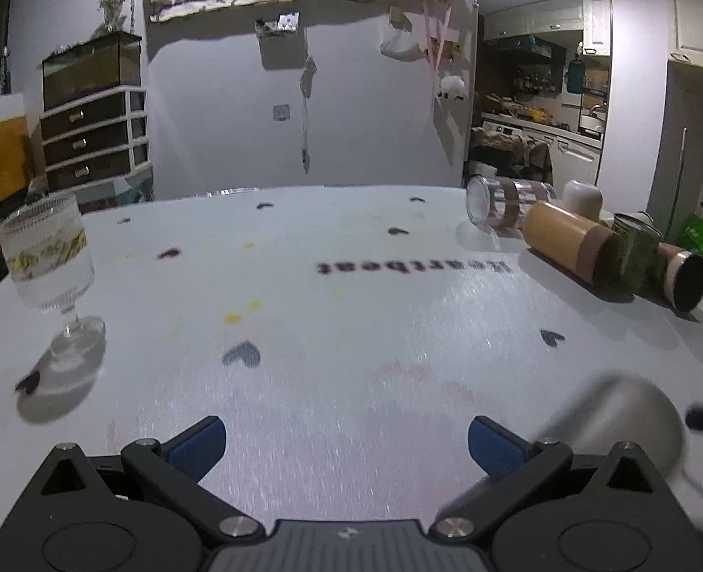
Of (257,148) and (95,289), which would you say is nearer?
(95,289)

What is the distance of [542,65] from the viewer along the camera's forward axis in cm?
252.6

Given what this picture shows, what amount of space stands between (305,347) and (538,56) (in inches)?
128.34

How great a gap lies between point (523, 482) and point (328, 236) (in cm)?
40.0

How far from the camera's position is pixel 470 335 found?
280mm

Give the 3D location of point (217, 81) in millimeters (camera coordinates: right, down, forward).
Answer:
(-435, -697, 1026)

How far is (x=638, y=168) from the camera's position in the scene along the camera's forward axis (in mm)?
1385

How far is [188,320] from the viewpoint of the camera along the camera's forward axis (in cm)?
28.6

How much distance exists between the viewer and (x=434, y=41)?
1.030m

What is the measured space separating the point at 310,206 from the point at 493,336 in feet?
1.213

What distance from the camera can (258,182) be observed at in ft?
4.016

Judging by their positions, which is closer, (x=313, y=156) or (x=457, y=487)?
(x=457, y=487)

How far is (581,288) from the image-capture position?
1.206 ft

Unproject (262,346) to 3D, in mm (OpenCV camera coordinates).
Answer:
(-65, 43, 261)

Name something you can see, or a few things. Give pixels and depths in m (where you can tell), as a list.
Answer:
- stemmed glass (50,270)
- white cup (582,199): 0.412 m

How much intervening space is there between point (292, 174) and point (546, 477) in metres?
1.264

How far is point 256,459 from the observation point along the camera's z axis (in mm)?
175
